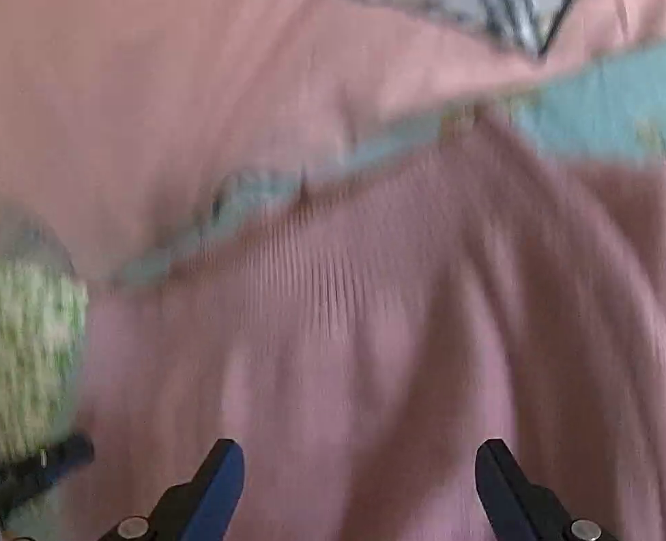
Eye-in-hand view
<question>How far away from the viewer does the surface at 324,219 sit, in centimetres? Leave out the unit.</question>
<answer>26.0</answer>
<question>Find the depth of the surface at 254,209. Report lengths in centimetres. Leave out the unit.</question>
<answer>30.8</answer>
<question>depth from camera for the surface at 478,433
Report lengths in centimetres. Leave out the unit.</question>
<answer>15.7</answer>
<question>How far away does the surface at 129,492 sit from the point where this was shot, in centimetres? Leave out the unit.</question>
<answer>23.3</answer>
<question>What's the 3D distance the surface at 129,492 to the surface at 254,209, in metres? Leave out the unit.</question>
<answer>0.221</answer>
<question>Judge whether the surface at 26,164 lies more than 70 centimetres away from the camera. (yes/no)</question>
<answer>No</answer>
